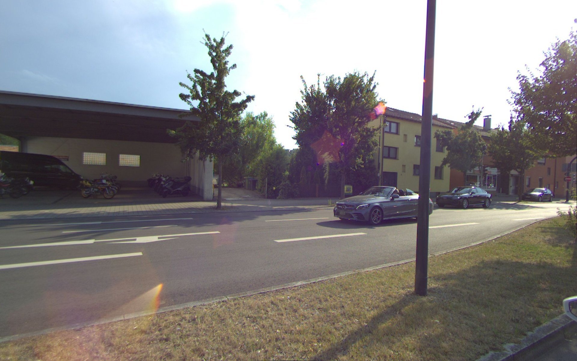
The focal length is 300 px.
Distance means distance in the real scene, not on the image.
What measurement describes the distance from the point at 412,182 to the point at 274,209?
63.4ft

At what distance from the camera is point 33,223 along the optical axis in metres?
9.04

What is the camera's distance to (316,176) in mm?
23630

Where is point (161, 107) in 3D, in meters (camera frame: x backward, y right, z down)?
(-17.28, -7.52, -4.19)

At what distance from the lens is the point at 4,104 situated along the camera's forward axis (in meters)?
16.2

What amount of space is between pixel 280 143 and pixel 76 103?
15.6 meters

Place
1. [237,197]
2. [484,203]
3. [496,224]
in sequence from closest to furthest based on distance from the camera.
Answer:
[496,224] < [237,197] < [484,203]

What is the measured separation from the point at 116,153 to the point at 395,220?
3163cm

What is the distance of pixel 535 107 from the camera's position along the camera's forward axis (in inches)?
274

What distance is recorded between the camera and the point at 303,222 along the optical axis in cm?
1031

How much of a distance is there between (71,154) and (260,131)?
65.4 feet

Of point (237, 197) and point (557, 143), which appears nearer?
point (557, 143)

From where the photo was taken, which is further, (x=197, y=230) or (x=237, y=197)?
(x=237, y=197)

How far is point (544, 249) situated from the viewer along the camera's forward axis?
6.16m

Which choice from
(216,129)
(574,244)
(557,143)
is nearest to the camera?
(574,244)

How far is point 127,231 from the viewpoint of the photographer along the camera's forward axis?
26.1 ft

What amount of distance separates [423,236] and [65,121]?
24.1 meters

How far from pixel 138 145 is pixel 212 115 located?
23.0 meters

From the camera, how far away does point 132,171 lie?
109 ft

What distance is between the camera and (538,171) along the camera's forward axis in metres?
42.5

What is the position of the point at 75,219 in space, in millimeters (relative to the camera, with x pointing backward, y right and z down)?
(-10040, -7310, 1205)

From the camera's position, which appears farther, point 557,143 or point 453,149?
point 453,149

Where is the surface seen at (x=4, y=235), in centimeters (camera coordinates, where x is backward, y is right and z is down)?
(-724, -700, 125)
